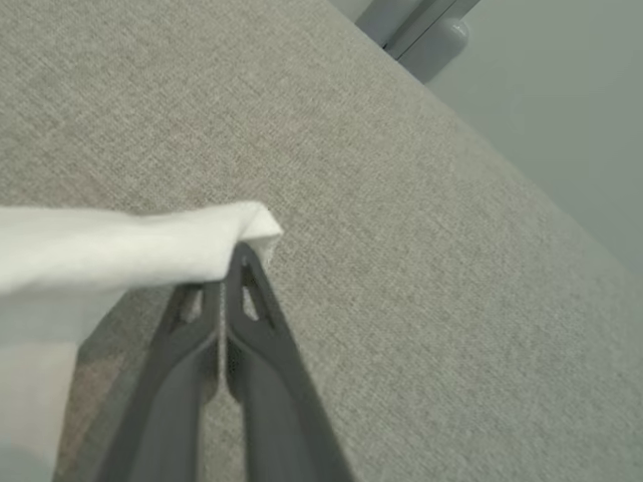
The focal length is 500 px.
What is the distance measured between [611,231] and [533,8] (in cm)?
27.1

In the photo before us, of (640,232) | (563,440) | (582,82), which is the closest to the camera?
(563,440)

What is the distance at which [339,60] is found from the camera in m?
0.22

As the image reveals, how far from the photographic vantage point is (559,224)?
256 millimetres

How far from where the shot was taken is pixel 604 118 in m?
0.56

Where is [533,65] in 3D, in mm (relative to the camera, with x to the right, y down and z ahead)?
(209, -178, 552)

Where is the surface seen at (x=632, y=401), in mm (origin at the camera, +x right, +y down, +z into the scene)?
(118, 62, 225)

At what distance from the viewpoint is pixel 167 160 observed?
0.463 ft

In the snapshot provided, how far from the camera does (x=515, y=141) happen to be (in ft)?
2.02

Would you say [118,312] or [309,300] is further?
[309,300]

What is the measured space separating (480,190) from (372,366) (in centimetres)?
10.9

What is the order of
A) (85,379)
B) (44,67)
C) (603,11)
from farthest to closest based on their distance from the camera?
(603,11), (44,67), (85,379)

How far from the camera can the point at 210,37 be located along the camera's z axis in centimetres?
17.5

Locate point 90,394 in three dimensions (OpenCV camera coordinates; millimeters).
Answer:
(-52, 35, 106)

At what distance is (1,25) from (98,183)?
0.06 meters

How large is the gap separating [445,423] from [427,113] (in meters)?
0.13

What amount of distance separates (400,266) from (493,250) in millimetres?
53

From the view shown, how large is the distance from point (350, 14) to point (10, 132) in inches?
21.31

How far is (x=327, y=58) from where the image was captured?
0.694 feet

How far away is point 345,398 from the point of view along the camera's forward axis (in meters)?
0.14

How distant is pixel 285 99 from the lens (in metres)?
0.18

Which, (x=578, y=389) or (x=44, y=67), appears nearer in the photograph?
(x=44, y=67)

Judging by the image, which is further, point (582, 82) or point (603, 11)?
point (582, 82)
